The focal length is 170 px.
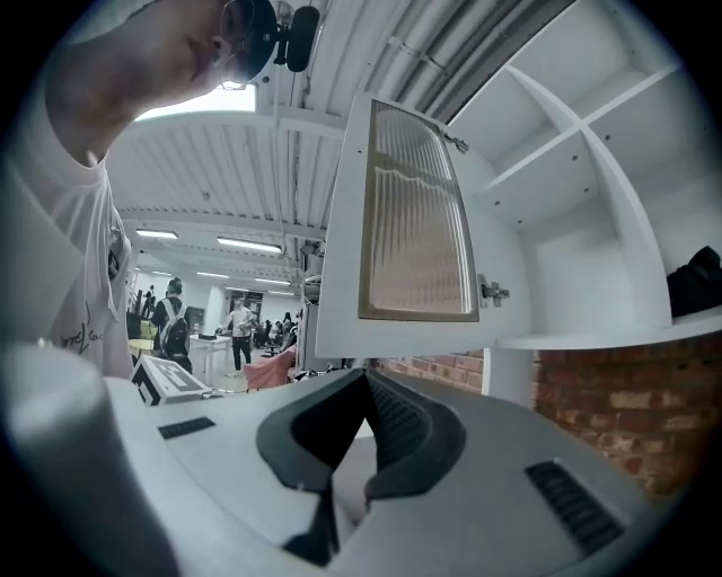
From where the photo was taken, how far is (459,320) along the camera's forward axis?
0.805 ft

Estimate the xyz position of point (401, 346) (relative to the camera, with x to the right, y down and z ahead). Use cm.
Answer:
(4.6, 7.7, 20.5)

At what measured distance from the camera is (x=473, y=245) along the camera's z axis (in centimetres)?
29.8

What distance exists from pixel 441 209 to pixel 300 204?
252.7cm

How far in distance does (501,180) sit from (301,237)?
3.03 metres

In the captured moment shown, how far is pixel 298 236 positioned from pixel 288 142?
166.9 centimetres

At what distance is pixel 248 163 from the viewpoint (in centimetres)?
148.1

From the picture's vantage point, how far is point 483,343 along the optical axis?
0.829 feet

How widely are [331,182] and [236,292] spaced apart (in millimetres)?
3772

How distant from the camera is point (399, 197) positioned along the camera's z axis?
26.1 cm

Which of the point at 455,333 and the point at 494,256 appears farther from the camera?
the point at 494,256

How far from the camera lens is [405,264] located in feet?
0.78

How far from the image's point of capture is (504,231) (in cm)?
35.9

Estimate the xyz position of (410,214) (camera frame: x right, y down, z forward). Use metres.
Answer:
(0.073, -0.115, 0.260)

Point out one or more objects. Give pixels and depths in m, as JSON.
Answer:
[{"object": "door", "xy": [417, 224], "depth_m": 0.260}]

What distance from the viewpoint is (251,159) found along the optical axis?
4.682 ft

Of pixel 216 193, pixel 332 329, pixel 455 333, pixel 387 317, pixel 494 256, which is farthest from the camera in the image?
pixel 216 193

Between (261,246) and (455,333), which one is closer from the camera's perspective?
(455,333)
